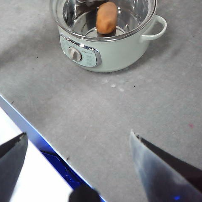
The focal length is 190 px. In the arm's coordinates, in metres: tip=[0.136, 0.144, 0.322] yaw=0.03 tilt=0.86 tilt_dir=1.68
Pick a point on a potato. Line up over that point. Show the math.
Potato: pixel (107, 17)
Spot straight below the gripper: (94, 179)
Error right in the image ≈ 0.043 m
Error up in the image ≈ 0.364 m
Image right, in the arm's axes = (cos(yaw), sin(yaw)) = (cos(0.03), sin(0.03)) = (1.000, 0.030)
Image up, in the arm's axes = (-sin(yaw), cos(yaw)) = (-0.030, 1.000)
Move = error right * image right + error up * image up = 0.043 * (1.000, 0.030) + 0.364 * (-0.030, 1.000) = (0.032, 0.365) m
Target = tip + move = (0.136, 0.144) + (0.032, 0.365) = (0.168, 0.509) m
Distance to move = sqrt(0.032^2 + 0.365^2) = 0.366 m
Lined up already (within 0.02 m)? 0.366 >= 0.02, so no
